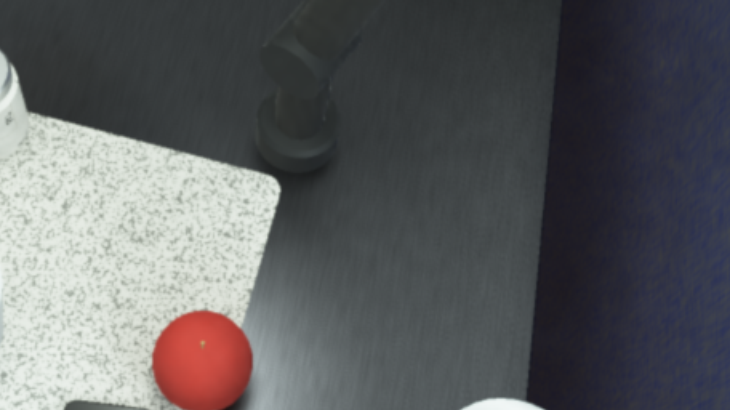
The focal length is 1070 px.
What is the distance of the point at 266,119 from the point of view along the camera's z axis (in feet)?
2.904

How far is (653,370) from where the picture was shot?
0.897m

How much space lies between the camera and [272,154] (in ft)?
2.907

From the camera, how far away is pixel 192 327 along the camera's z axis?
76.7 centimetres

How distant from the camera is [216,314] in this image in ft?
2.574

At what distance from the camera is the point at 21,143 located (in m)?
0.872

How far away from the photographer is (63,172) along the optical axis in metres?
0.876
